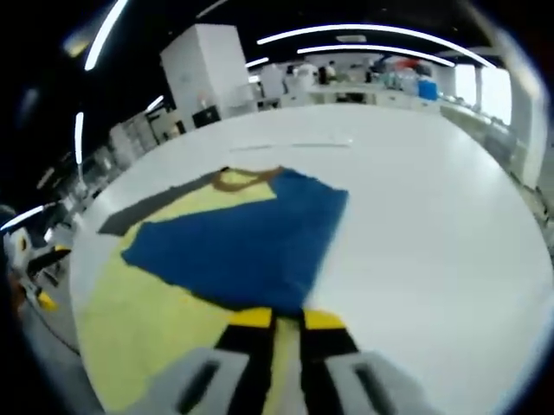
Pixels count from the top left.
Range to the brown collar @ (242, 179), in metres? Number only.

0.278

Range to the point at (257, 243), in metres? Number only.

0.169

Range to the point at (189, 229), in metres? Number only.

0.213

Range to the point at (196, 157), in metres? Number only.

0.486

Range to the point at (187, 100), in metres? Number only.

2.183

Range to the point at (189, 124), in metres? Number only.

2.517

